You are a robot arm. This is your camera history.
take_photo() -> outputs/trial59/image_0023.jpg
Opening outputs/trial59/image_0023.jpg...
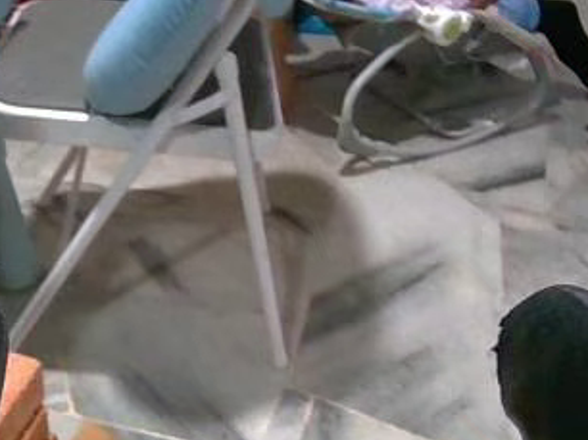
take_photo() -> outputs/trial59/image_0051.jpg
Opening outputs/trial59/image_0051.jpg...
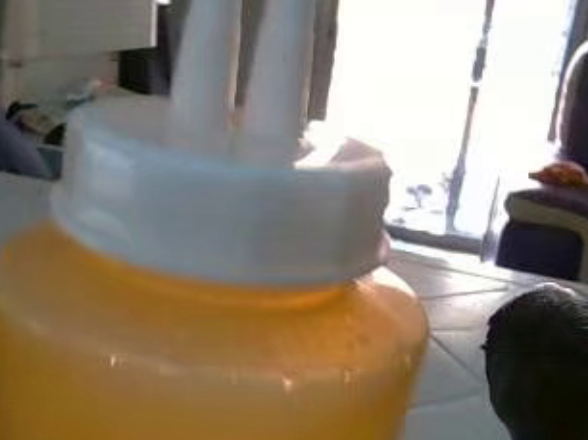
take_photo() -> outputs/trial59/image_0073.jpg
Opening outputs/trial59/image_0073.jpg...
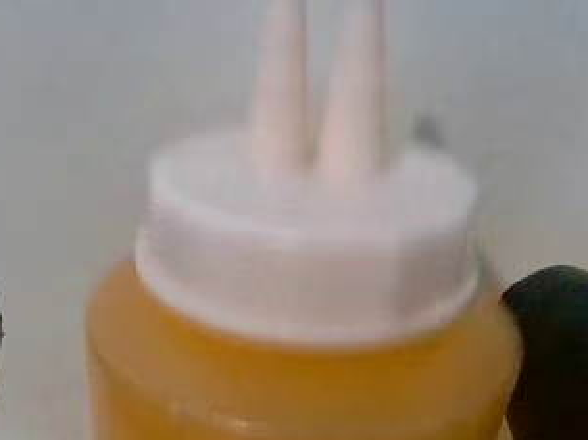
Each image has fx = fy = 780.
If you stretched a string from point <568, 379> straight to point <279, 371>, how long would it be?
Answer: Roughly 3.2 centimetres
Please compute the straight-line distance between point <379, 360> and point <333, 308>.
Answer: Roughly 0.6 centimetres
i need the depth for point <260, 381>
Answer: Roughly 6.7 centimetres
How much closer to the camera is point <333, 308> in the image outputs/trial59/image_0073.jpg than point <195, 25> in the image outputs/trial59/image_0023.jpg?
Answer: 73.9 centimetres
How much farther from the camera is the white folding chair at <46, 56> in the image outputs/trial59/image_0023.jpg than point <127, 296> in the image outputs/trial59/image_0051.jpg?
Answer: 94.7 centimetres
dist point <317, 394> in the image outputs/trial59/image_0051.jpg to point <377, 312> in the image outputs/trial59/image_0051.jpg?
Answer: Roughly 1.3 centimetres
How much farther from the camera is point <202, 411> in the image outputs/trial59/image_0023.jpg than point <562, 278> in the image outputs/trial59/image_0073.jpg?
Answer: 100.0 centimetres
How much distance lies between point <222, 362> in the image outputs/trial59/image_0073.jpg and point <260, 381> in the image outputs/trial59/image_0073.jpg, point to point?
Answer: Roughly 0.4 centimetres
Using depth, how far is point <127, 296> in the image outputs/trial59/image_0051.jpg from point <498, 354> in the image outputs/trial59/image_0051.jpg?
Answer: Roughly 5.2 centimetres
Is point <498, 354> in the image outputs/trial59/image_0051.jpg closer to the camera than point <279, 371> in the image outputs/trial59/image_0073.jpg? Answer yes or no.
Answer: No
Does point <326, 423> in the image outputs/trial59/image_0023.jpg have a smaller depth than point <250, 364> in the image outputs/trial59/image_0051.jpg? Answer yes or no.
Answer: No
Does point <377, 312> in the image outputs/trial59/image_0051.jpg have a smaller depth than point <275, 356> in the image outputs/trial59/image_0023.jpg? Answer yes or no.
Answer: Yes
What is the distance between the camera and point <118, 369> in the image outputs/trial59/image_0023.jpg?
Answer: Roughly 112.3 centimetres
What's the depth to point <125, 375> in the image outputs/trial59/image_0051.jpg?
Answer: Roughly 6.9 centimetres
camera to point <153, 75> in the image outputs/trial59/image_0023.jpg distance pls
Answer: Roughly 84.1 centimetres
